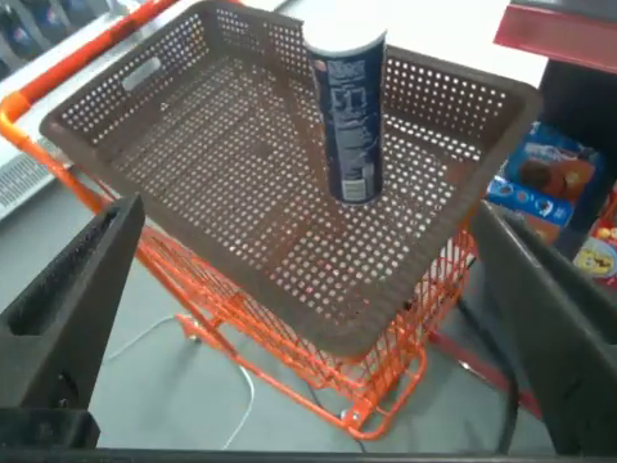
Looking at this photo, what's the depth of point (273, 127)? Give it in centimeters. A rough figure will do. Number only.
60

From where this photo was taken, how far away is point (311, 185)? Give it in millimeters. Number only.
539

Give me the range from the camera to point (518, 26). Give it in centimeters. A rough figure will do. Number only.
48

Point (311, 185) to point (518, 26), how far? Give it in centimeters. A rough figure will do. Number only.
28

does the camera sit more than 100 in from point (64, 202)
No

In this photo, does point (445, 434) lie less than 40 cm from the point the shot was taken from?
No

